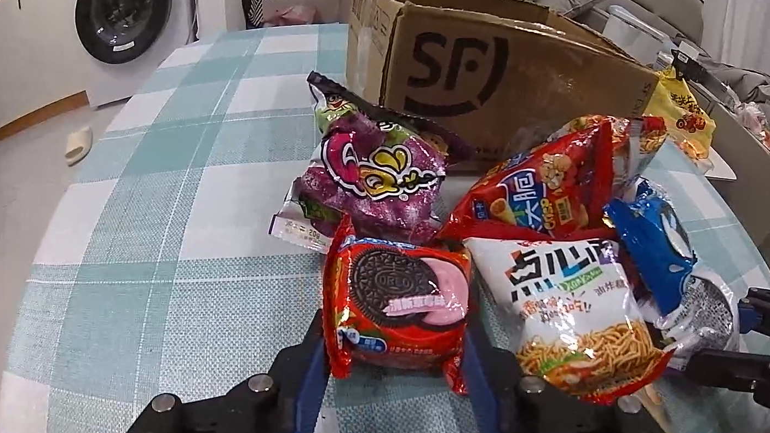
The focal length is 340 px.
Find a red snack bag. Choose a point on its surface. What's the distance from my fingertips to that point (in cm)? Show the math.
Where the fingertips would meet: at (396, 320), depth ≈ 13.1 cm
Red snack bag: at (395, 300), depth ≈ 10.9 cm
Ahead = object depth - fingertip depth = 10.9 - 13.1 = -2.2 cm
Right of the fingertips ≈ 0.0 cm
Down from the fingertips ≈ -1.3 cm
Distance = √(ahead² + right² + down²) = √((-2.2)² + 0.0² + (-1.3)²) = 2.6 cm
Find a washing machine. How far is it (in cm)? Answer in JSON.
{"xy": [142, 26], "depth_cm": 100.5}
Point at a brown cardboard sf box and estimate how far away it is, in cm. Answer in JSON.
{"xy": [501, 70], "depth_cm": 19.1}
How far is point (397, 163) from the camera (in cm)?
18.5
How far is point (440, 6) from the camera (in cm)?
30.2
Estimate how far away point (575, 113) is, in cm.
22.7
